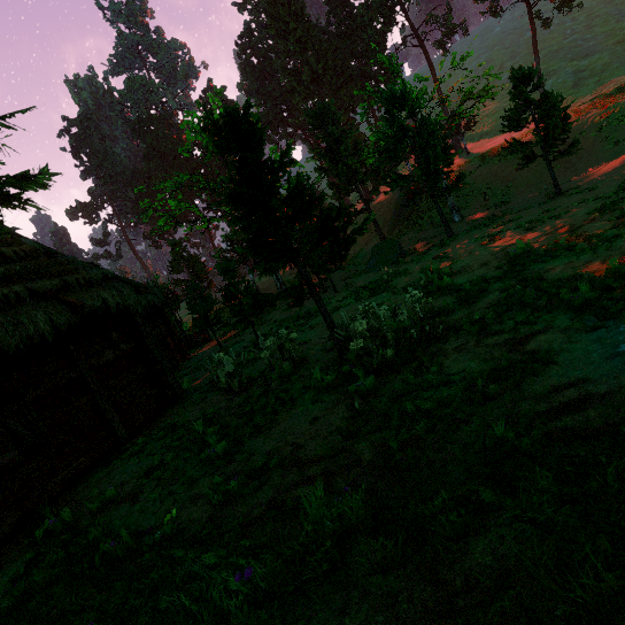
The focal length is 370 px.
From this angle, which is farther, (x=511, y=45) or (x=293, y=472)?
(x=511, y=45)

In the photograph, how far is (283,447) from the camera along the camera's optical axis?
574 cm

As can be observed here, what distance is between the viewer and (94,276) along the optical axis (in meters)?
10.0

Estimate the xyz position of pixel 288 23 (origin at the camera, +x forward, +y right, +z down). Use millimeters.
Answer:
(44550, -2842, -36109)

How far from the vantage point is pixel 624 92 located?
2211 cm

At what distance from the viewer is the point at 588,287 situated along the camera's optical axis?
5.41 meters

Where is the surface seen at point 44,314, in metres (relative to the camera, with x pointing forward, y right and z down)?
(8.05, -5.66, 0.02)

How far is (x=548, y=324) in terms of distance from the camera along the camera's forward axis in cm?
539

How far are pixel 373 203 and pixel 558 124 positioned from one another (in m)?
27.2

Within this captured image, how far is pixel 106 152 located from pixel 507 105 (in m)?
62.9

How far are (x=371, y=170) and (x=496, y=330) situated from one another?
2904cm

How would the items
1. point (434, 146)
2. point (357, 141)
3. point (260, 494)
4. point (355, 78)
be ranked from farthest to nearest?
point (355, 78), point (357, 141), point (434, 146), point (260, 494)

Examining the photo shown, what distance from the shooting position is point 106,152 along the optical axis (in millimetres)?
61708

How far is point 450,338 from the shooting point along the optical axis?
6698 mm

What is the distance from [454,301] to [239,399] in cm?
577

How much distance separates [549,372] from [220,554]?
400 centimetres

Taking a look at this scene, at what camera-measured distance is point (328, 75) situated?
4701cm

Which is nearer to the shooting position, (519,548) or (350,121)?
(519,548)

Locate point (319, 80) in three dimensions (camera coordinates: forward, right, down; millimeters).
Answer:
(46847, 1082, -30344)

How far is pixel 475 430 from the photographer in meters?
3.85

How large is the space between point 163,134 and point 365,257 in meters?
46.3

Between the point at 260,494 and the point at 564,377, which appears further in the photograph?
the point at 260,494

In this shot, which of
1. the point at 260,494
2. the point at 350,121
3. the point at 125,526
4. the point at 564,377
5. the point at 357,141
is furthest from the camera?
the point at 350,121
